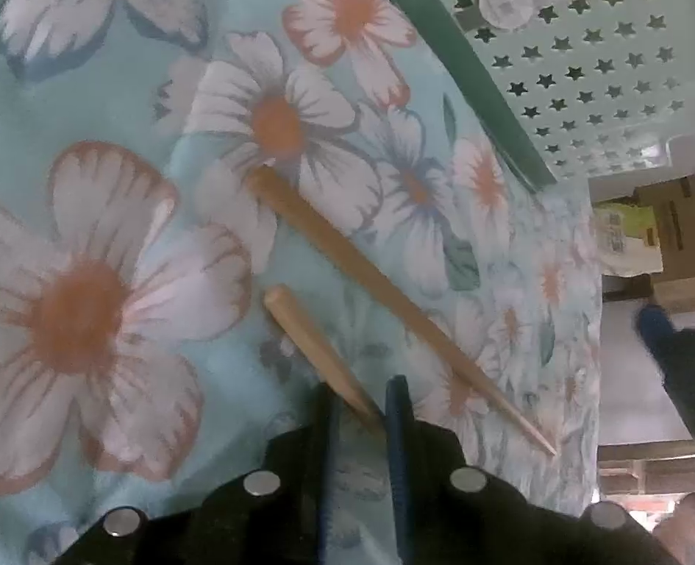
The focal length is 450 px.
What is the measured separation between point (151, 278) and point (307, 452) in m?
0.047

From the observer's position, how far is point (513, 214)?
9.18 inches

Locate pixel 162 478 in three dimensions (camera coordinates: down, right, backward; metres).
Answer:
(0.038, -0.037, -0.078)

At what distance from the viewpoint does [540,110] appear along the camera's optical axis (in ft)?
0.706

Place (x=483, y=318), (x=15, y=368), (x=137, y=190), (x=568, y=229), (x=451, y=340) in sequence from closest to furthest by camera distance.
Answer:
(x=15, y=368), (x=137, y=190), (x=451, y=340), (x=483, y=318), (x=568, y=229)

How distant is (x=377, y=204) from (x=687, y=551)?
0.730 ft

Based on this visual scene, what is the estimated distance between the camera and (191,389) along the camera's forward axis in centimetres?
8.6

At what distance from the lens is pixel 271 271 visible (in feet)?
0.343

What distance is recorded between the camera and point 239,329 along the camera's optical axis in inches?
3.81

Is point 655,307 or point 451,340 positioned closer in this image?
point 451,340

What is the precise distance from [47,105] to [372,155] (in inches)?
3.74

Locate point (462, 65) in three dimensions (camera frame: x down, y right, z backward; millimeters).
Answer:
(-105, 56, -197)

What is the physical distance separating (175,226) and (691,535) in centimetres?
25.4

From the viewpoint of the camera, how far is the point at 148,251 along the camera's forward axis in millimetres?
83

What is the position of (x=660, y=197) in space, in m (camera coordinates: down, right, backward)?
(-0.333, 1.206, -1.428)

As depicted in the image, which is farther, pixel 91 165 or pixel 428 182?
pixel 428 182

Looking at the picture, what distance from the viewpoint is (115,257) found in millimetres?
78

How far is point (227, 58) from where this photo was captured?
0.100 metres

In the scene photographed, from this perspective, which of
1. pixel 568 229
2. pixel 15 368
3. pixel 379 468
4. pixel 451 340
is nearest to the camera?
pixel 15 368

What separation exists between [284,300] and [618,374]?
1.837 metres

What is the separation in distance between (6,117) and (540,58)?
213 millimetres

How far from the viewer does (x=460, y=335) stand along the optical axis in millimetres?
168

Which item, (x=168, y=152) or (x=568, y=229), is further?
(x=568, y=229)
